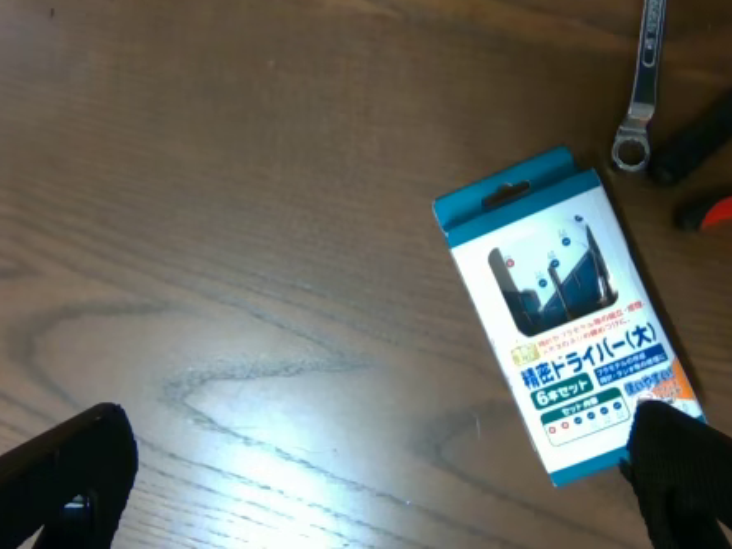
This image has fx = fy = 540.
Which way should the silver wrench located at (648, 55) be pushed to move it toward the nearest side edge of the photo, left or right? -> right
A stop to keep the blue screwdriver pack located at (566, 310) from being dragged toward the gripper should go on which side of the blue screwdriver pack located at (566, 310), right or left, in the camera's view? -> left
